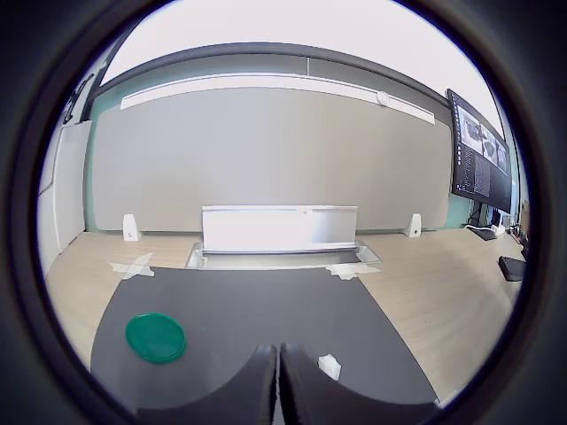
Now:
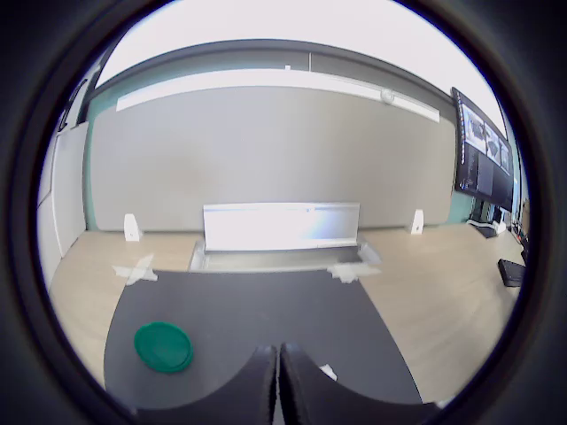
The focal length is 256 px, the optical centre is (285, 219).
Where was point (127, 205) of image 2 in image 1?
[126, 205]
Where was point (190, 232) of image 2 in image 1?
[189, 233]
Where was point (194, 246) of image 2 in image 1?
[192, 246]
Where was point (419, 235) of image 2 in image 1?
[417, 238]
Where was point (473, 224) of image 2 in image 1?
[472, 228]
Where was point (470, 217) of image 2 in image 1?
[469, 222]
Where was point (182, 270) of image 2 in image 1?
[180, 267]
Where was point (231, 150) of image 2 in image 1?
[231, 150]
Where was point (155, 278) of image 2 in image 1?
[152, 274]
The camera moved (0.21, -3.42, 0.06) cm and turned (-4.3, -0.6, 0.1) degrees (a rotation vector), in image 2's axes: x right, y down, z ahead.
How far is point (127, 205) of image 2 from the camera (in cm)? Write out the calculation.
Match in image 1: (126, 205)
Lens distortion: too large to triangulate
Estimated depth ≈ 43.5 cm
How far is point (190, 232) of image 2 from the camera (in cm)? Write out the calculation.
Match in image 1: (189, 233)
Lens distortion: too large to triangulate
Estimated depth ≈ 51.5 cm
